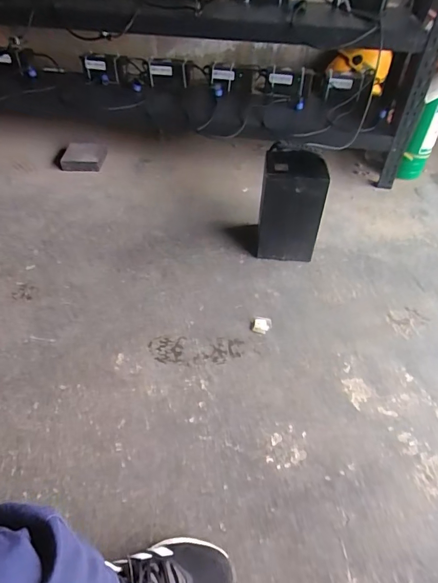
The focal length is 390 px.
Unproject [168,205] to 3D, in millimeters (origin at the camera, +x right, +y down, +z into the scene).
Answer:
(-172, -293, 1328)

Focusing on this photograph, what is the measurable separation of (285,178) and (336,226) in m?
0.353

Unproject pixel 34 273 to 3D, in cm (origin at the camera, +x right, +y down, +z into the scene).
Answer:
(-49.8, -4.9, 105.0)

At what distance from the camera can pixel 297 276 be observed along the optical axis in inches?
42.35

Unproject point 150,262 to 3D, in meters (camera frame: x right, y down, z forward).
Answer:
(-0.195, -0.084, 1.103)

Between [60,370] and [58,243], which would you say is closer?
[60,370]

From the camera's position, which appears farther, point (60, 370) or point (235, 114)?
point (235, 114)

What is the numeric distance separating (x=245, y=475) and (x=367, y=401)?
11.67 inches

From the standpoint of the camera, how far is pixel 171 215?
1.273m

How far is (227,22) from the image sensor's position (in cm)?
115.6

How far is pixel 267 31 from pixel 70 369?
106.1 cm

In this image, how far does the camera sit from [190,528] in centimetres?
63.4

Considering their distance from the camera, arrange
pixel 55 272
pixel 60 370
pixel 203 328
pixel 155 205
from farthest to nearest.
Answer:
pixel 155 205
pixel 55 272
pixel 203 328
pixel 60 370

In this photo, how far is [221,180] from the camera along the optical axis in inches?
56.32

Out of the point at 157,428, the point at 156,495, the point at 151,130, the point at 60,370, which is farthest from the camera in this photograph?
the point at 151,130

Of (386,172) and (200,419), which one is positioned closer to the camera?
(200,419)

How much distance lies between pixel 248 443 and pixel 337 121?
112.7cm

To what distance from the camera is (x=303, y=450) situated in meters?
0.728

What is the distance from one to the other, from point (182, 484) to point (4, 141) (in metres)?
1.510

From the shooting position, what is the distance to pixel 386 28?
3.542 feet

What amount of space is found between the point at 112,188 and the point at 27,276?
0.476 m

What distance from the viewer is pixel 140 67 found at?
5.017ft

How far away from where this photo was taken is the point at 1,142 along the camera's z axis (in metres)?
1.567
